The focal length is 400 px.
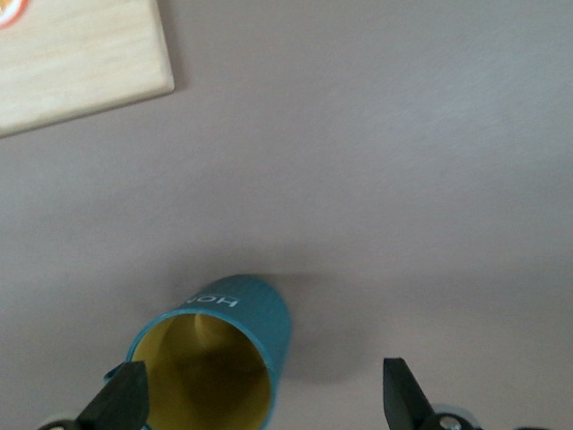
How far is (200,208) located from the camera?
29.2 cm

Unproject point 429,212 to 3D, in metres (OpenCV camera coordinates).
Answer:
(0.098, -0.001, 0.274)

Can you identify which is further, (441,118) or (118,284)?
(118,284)

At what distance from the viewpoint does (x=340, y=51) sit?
0.899 feet

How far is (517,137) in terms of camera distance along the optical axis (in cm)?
26.4

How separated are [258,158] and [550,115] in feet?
0.650

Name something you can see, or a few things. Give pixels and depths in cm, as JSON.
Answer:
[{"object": "cup", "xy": [211, 379], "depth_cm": 27.4}]

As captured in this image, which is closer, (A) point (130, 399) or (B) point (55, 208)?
(A) point (130, 399)

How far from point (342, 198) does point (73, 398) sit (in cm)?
26.0

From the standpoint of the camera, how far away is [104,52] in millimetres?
269

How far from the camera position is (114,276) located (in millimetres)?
302

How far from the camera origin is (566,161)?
0.262 m

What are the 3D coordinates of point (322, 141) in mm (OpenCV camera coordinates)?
(25, -51, 279)

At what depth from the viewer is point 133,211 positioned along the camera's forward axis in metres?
0.298

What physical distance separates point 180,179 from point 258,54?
4.10 inches

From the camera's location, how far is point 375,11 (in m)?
0.270

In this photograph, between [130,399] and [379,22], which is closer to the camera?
[130,399]

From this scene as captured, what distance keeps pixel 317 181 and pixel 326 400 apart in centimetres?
15.9
